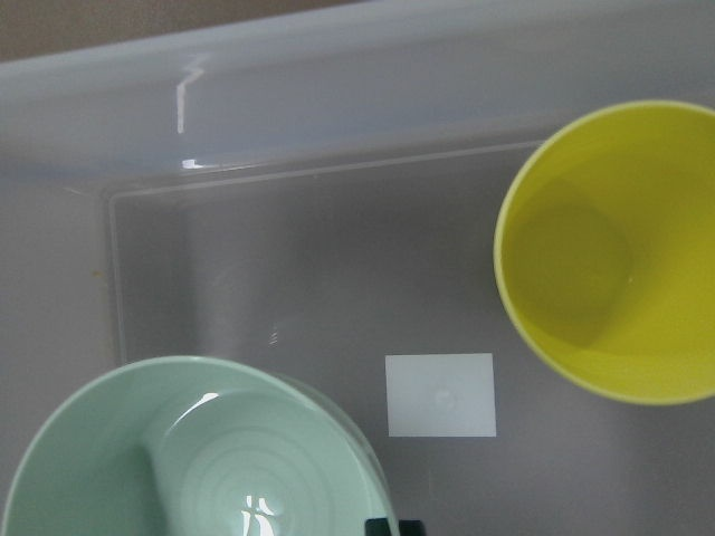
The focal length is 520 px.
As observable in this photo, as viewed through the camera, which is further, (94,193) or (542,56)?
(94,193)

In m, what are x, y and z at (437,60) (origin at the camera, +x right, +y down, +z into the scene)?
(0.024, -0.064, 0.158)

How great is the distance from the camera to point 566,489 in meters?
0.209

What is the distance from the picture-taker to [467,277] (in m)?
0.215

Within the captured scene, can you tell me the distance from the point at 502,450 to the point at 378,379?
58mm

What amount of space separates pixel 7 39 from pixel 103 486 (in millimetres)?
211

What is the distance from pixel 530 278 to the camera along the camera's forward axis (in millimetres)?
211

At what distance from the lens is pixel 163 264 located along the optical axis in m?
0.234

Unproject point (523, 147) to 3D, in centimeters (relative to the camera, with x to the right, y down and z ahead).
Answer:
(6.8, -5.1, 21.4)

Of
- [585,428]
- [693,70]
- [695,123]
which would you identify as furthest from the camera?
[585,428]

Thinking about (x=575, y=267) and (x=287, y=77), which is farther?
(x=575, y=267)

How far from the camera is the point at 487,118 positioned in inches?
8.35

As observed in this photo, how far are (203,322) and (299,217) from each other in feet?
0.208

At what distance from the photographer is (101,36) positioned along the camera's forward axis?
24.0 cm

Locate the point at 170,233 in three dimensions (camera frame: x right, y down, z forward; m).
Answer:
(-0.084, -0.017, 0.233)

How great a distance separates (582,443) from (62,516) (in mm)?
196

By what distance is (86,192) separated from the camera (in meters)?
0.238

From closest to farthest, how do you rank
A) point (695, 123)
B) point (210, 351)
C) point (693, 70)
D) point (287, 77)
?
point (695, 123)
point (287, 77)
point (693, 70)
point (210, 351)

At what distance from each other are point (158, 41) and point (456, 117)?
0.120 metres

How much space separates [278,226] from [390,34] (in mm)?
107

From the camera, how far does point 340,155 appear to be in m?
0.222

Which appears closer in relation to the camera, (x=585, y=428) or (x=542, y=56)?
(x=542, y=56)

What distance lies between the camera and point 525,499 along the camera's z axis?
0.694 ft
